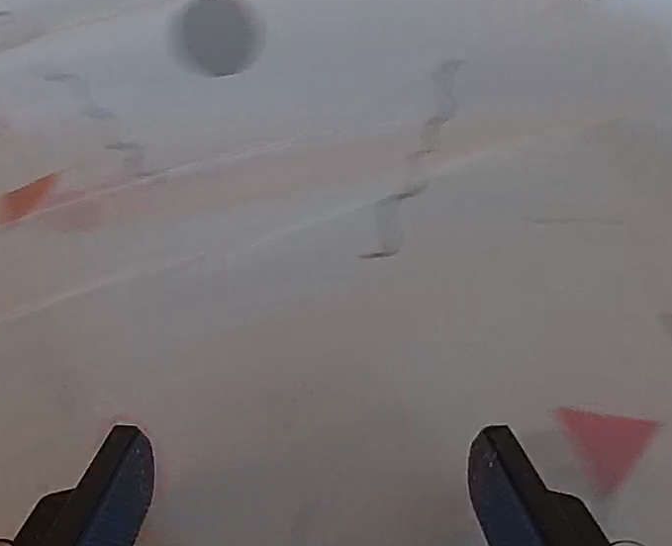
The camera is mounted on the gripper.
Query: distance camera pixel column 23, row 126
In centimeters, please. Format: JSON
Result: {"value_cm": 21.6}
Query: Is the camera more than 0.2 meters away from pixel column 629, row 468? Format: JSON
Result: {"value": false}
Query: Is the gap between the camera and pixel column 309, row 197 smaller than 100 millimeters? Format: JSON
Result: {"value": false}
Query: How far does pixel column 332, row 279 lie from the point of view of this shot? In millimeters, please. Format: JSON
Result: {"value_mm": 162}
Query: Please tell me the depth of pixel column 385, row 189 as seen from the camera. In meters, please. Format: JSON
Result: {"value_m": 0.182}
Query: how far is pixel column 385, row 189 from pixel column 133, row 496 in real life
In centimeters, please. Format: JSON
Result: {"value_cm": 11.6}
